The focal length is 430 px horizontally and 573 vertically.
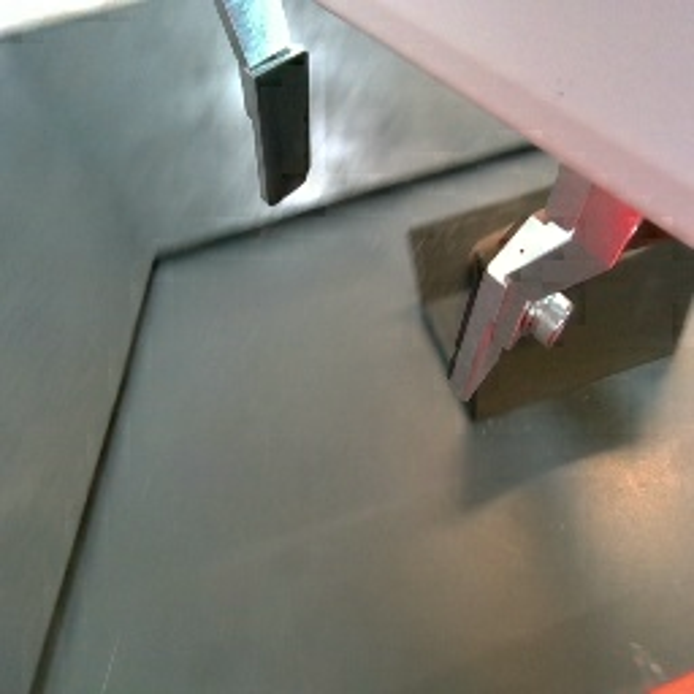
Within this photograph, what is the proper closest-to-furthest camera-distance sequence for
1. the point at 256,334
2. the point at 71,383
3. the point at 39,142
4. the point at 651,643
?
1. the point at 651,643
2. the point at 71,383
3. the point at 256,334
4. the point at 39,142

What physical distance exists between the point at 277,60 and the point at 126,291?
0.825 ft

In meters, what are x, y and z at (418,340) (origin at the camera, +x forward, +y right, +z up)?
(0.272, 0.051, 0.005)

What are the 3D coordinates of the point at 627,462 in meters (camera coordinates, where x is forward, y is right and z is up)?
(0.197, 0.135, -0.039)

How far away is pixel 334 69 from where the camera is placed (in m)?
0.41

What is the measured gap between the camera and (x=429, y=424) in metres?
0.23

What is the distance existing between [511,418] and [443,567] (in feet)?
0.25

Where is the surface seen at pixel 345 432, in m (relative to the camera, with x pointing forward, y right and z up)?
(0.235, 0.004, -0.034)

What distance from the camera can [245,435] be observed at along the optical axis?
24.5 cm

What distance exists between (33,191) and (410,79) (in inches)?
13.04

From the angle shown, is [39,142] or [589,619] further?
[39,142]

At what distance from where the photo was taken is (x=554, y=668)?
5.98 inches

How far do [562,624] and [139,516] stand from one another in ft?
0.66

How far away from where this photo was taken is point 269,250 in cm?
37.6

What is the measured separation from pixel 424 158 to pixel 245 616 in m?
0.33

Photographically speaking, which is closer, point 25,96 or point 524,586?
point 524,586

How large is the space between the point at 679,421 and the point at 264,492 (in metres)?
0.21

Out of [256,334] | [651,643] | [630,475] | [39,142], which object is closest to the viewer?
[651,643]

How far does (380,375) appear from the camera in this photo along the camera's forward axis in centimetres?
25.8

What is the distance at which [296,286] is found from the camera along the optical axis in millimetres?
333

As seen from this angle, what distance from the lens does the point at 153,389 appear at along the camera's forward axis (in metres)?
0.28

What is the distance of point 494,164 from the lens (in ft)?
1.34

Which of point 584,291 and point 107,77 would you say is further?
point 107,77
